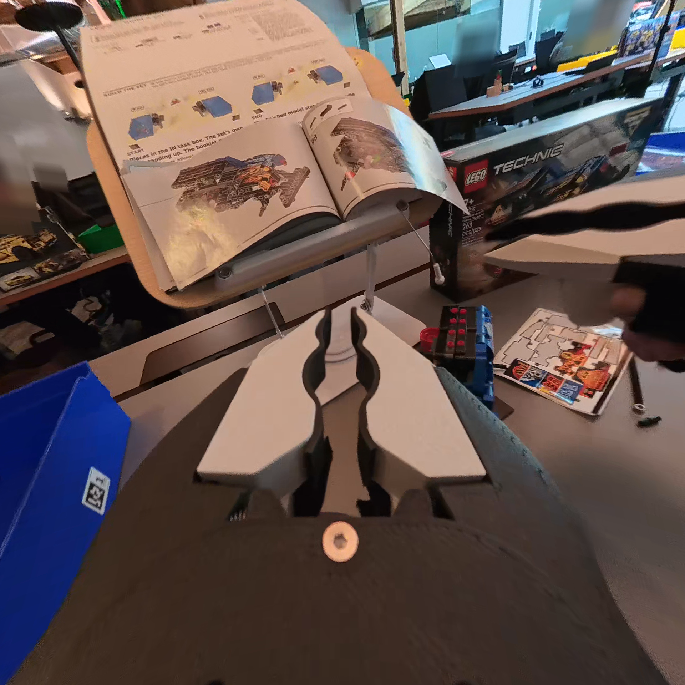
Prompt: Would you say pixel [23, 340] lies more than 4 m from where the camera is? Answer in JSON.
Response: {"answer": false}

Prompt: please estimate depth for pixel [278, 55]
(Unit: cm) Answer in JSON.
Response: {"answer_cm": 33.2}

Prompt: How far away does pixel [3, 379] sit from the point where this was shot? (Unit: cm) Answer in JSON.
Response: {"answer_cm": 167.0}

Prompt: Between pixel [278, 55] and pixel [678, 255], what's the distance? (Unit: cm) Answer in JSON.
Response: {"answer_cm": 42.2}

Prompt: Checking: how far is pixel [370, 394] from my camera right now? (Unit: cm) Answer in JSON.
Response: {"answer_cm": 9.3}

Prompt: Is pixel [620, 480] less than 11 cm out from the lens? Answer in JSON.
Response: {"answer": false}

